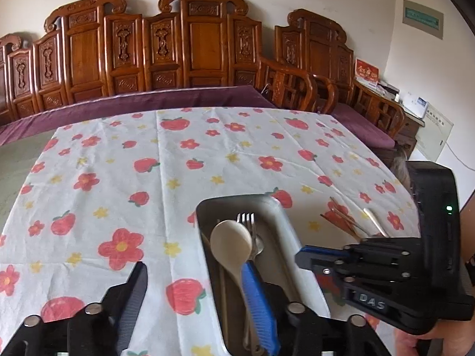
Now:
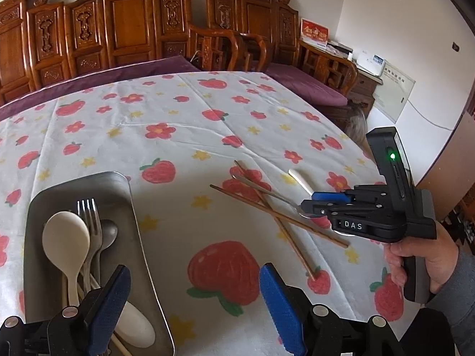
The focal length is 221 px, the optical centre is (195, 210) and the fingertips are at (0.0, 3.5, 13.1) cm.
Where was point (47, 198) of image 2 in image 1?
[208, 207]
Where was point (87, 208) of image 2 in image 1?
[247, 221]
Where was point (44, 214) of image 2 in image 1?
[206, 220]
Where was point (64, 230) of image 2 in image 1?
[230, 236]
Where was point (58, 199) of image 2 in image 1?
[217, 209]
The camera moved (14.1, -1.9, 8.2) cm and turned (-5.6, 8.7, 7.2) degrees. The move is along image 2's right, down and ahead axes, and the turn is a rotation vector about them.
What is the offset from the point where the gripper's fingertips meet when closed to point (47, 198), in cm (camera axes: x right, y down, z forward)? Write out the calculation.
Same point in image 1: (208, 207)
Lens distortion: too large to triangulate
Depth ~ 21.5 cm
Right of the camera ~ -17.2 cm
Down from the camera ~ -1.4 cm
From the fingertips = (right, down, depth) - fingertips = (-17.2, -1.4, 21.5) - (0.0, 3.5, 13.1) = (-17.2, -4.9, 8.4) cm
Would closing now pinch that exact spot? no
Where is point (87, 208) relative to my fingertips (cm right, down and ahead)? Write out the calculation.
Same point in image 1: (247, 221)
Lens distortion: too large to triangulate
Depth ~ 21.7 cm
Right of the camera ~ -11.6 cm
Down from the camera ~ -0.2 cm
From the fingertips = (right, down, depth) - fingertips = (-11.6, -0.2, 21.7) - (0.0, 3.5, 13.1) = (-11.6, -3.7, 8.6) cm
Would closing now pinch that exact spot? no
